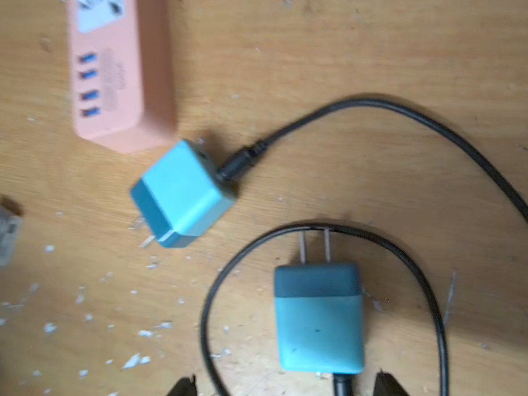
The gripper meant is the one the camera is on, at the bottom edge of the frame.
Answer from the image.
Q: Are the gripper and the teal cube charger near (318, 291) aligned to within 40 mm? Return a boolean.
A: true
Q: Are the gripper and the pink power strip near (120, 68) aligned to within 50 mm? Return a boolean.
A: false
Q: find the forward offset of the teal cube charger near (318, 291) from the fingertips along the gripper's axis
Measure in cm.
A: 4.5 cm
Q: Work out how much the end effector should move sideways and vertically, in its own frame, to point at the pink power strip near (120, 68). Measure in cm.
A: 9.0 cm left, 8.4 cm up
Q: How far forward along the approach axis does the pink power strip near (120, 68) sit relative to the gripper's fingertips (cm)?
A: 12.4 cm
